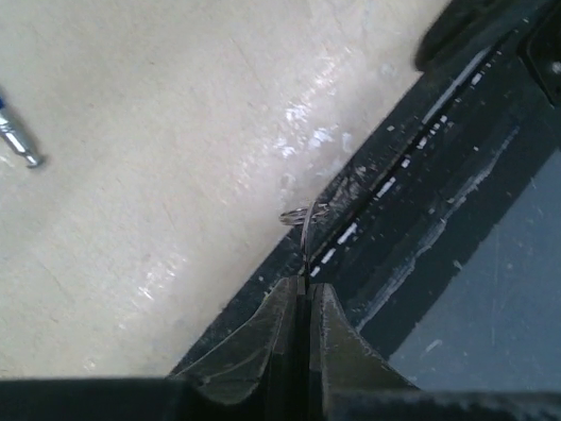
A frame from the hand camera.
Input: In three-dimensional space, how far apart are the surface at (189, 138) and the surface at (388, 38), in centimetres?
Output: 15.4 centimetres.
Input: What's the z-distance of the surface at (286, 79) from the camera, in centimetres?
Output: 29.5 centimetres.
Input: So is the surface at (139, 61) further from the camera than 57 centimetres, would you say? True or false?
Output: False.
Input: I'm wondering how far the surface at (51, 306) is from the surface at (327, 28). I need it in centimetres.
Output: 23.9 centimetres.
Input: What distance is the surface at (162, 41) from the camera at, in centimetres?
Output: 26.5 centimetres.
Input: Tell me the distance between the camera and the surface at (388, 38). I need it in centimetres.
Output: 31.4 centimetres.
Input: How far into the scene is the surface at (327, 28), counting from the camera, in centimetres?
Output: 29.7 centimetres.
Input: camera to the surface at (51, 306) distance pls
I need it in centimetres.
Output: 27.9 centimetres.
